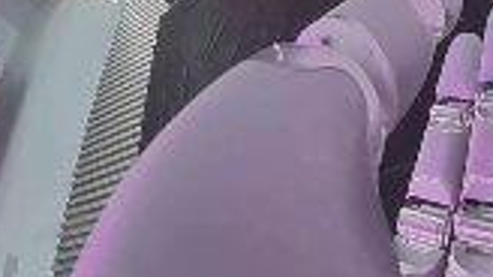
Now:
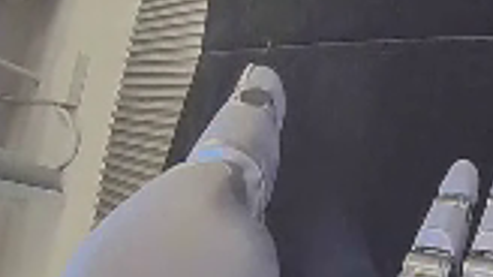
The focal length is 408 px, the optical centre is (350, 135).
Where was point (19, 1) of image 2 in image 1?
out of view
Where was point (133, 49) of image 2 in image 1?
[62, 246]
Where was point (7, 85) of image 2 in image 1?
out of view
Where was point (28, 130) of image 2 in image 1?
out of view
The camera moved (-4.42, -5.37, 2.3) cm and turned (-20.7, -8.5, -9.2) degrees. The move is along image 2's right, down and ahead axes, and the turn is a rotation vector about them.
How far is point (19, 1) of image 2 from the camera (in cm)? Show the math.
Match in image 1: out of view, so can't triangulate
Depth ≈ 145.3 cm
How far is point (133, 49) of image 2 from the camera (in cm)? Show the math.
Match in image 1: (62, 246)
Lens distortion: too large to triangulate
Depth ≈ 128.5 cm
